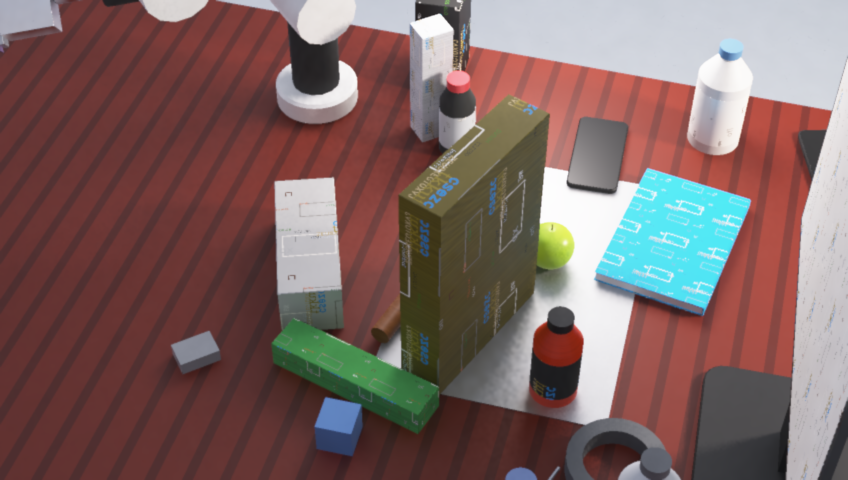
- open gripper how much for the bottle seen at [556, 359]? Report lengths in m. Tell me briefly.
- Close to 0.05 metres.
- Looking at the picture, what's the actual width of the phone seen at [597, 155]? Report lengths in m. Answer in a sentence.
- I'd estimate 0.07 metres.
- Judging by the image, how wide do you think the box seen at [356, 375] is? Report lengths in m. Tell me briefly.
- About 0.06 metres across.
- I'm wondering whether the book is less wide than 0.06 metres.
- no
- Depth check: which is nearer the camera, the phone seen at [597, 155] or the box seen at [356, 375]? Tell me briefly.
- The box.
